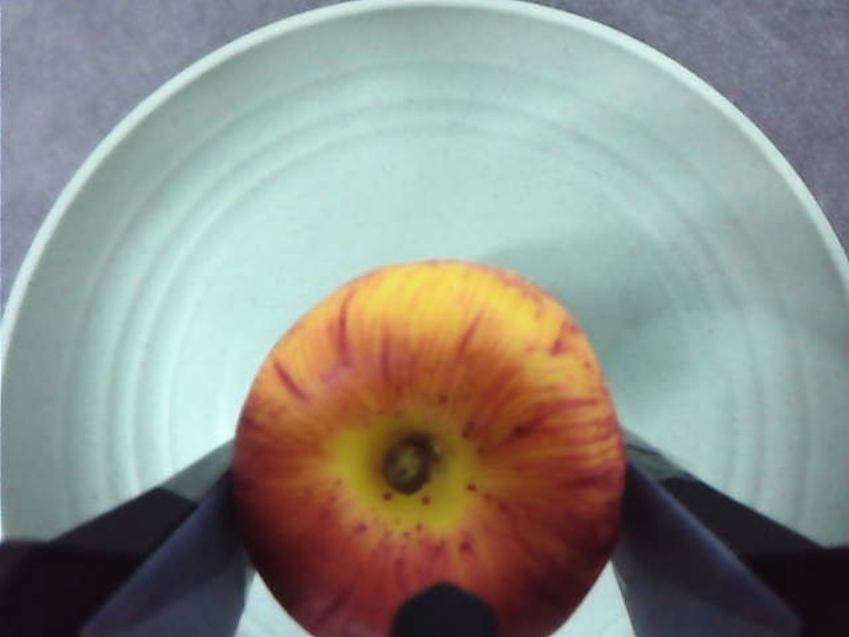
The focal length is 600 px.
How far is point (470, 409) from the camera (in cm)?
9.0
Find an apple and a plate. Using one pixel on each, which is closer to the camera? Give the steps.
Apple: pixel (429, 437), depth ≈ 9.1 cm
Plate: pixel (354, 138), depth ≈ 16.9 cm
Comparison: 9.1 < 16.9
Closer to the camera: apple
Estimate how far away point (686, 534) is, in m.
0.09
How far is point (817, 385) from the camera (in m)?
0.14
